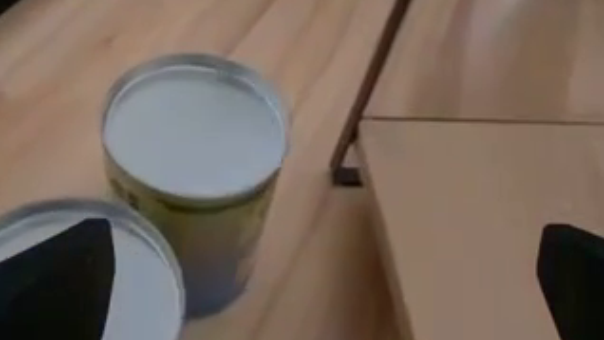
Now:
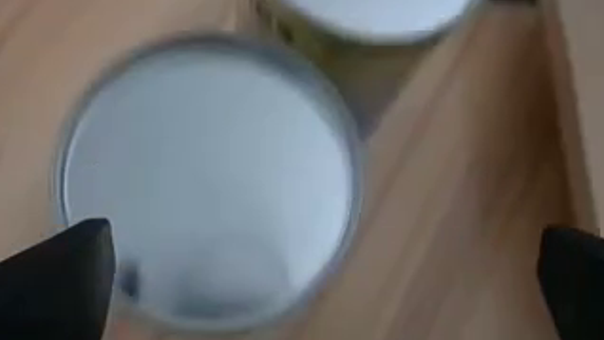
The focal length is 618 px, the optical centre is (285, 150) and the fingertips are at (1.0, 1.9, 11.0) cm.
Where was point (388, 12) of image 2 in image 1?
[213, 180]
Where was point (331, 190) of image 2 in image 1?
[168, 315]
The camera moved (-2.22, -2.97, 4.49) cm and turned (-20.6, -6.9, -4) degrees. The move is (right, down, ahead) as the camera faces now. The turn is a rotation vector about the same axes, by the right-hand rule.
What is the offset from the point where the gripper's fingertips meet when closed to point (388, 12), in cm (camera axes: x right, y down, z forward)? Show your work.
In image 1: (213, 180)
Lens distortion: small
With the camera's turn undone = (213, 180) rotated by (20.6, 6.9, 4) degrees = (293, -51)
Parallax in x = 293 - 388 = -95 px
Pixels from centre = 293 - 285 = 8 px
Depth = (focal length * move right - pixels from centre * move ahead) / parallax = (618 * (-2.22) - 8 * 4.49) / (-95) = (-1371.96 - 35.92) / (-95) = -1407.88 / (-95) = 14.8 cm
Right of the camera = (x - centre x) * depth / focal length = (388 - 285) * 14.8 / 618 = 2.5 cm
Down from the camera = (y - centre y) * depth / focal length = (12 - 150) * 14.8 / 618 = -3.3 cm
From the fingertips = (right, down, depth) - fingertips = (2.5, -3.3, 14.8) - (1.0, 1.9, 11.0) = (1.5, -5.2, 3.8) cm
Between the fingers? no
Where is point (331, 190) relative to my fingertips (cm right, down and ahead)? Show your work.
In image 1: (168, 315)
Lens distortion: small
With the camera's turn undone = (168, 315) rotated by (20.6, 6.9, 4) degrees = (243, 82)
Parallax in y = 82 - 190 = -108 px
Pixels from centre = 82 - 150 = -68 px
Depth = (focal length * move down - pixels from centre * move ahead) / parallax = (618 * (-2.97) - (-68) * 4.49) / (-108) = (-1835.46 - (-305.32)) / (-108) = -1530.14 / (-108) = 14.2 cm
Right of the camera = (x - centre x) * depth / focal length = (331 - 285) * 14.2 / 618 = 1.1 cm
Down from the camera = (y - centre y) * depth / focal length = (190 - 150) * 14.2 / 618 = 0.9 cm
From the fingertips = (right, down, depth) - fingertips = (1.1, 0.9, 14.2) - (1.0, 1.9, 11.0) = (0.1, -1.0, 3.2) cm
Between the fingers? no
